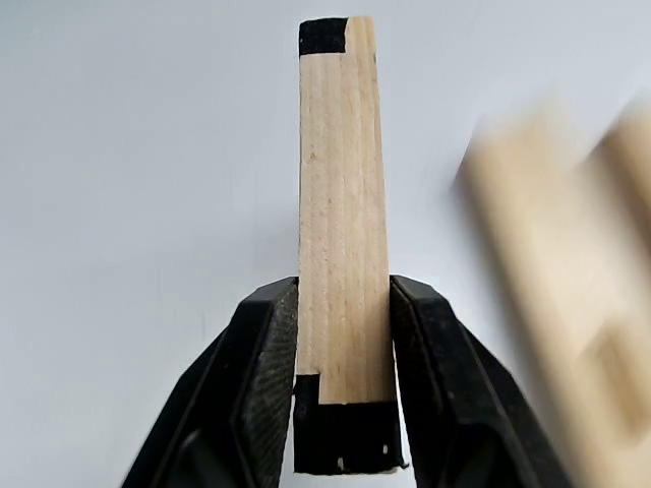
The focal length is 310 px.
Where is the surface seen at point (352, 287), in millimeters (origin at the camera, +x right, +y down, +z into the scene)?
(5, 7, 90)

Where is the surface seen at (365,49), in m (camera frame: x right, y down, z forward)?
(0.011, -0.076, 0.109)

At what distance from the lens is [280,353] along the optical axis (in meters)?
0.07

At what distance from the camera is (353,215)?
0.316ft

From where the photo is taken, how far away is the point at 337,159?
10.1 cm

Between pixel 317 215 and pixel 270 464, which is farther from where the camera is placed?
pixel 317 215

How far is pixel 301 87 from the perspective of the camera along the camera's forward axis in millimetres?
107

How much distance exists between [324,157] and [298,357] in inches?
2.51

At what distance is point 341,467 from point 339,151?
0.299 feet

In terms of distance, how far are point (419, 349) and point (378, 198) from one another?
51 millimetres

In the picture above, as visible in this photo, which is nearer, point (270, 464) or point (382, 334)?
point (270, 464)

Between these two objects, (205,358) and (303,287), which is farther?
(303,287)

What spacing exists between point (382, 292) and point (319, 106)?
67 millimetres

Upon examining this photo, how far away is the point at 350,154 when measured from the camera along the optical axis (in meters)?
0.10

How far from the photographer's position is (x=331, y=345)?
0.09m

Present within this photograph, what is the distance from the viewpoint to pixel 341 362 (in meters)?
0.08

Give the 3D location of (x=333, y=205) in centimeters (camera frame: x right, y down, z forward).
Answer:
(-0.1, -1.8, 9.7)

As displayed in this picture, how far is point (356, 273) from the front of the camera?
91 mm

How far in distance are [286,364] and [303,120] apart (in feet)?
0.26

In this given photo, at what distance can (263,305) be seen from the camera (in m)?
0.07
